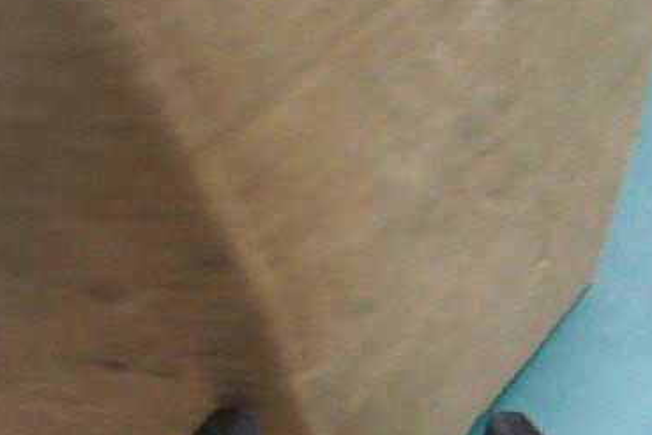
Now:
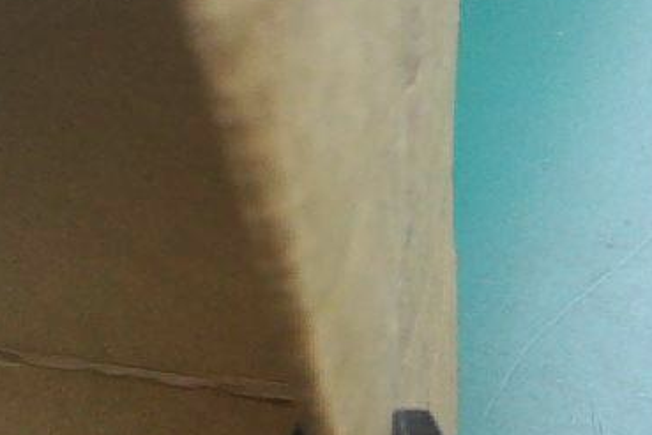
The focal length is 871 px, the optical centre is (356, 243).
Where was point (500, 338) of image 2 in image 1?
out of view
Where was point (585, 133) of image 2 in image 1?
out of view
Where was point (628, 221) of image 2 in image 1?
out of view
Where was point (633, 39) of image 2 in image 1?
out of view
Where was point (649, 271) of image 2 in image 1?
out of view
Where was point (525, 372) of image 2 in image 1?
out of view
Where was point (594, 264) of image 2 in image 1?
out of view
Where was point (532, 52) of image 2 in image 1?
out of view
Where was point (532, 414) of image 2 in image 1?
out of view
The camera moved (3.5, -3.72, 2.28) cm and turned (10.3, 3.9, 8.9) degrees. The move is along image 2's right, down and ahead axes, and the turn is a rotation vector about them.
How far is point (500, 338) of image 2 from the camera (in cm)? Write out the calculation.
Match in image 1: out of view, so can't triangulate
Estimated depth ≈ 25.5 cm
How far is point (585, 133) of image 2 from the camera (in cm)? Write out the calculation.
Match in image 1: out of view, so can't triangulate
Estimated depth ≈ 28.9 cm
